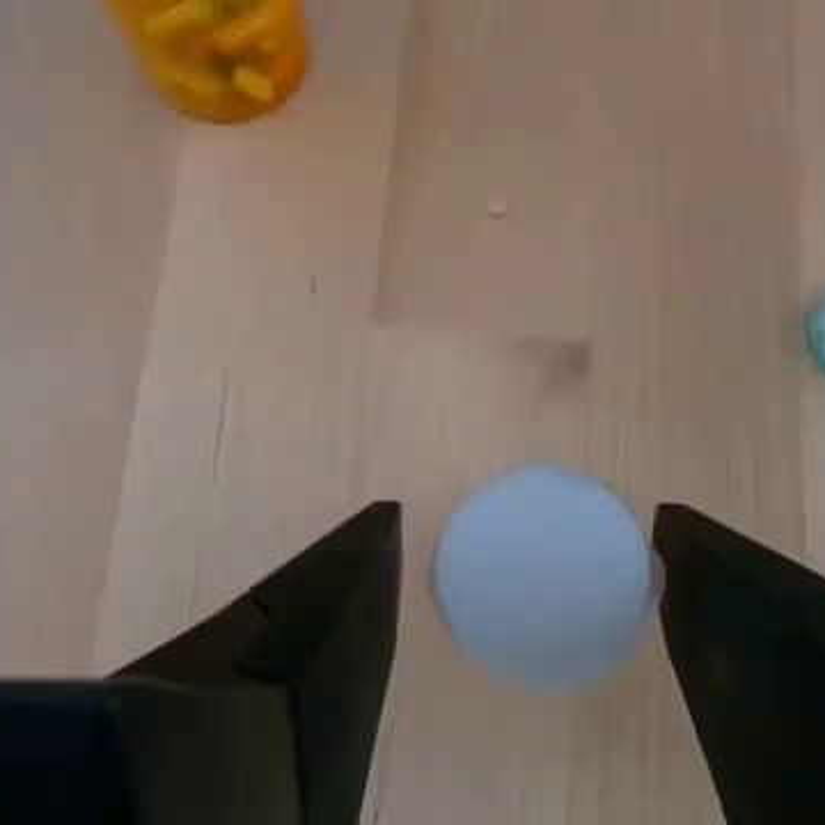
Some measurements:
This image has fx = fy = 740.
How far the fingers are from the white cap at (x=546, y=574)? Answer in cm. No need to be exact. 1 cm
